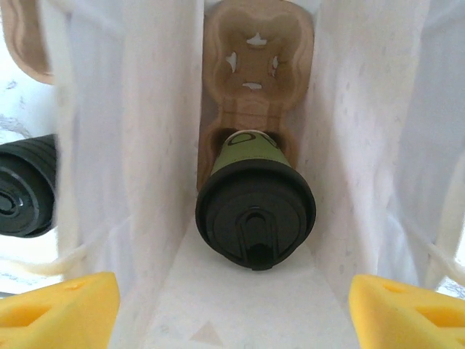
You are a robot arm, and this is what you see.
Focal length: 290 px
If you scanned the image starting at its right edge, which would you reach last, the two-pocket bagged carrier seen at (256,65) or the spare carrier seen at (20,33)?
The spare carrier
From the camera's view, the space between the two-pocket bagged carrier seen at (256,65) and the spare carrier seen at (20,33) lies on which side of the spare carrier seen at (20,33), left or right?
Right
